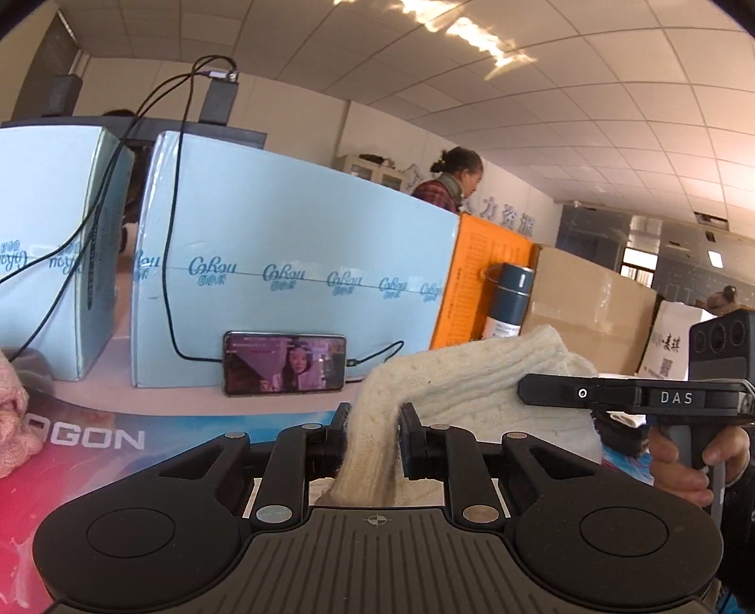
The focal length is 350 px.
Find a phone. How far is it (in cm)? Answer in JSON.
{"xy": [260, 363], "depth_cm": 40.1}
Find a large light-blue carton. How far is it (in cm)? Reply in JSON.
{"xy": [279, 243], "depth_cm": 39.0}
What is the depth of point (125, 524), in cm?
4.6
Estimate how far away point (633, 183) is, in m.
3.382
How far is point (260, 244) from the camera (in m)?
0.376
